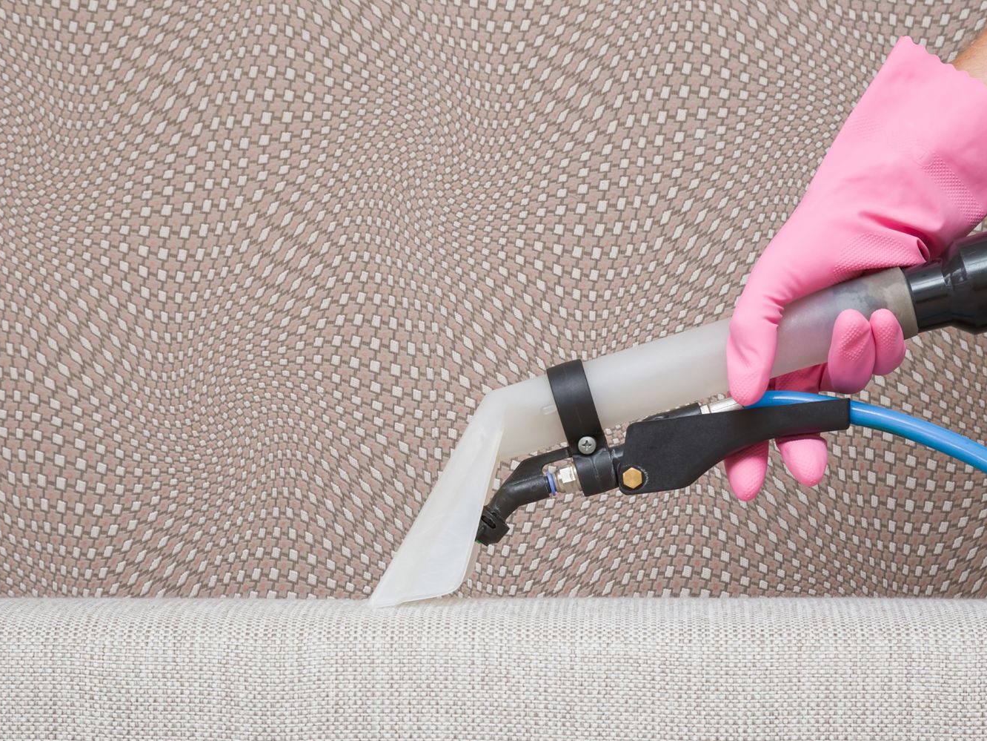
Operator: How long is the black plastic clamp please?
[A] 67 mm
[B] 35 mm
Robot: A
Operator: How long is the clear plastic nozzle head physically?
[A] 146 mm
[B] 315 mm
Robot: B
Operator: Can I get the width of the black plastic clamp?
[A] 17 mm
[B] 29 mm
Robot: A
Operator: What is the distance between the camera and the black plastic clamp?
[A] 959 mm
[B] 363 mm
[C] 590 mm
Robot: C
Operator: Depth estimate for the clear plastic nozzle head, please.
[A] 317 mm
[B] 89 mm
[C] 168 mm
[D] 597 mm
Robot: D
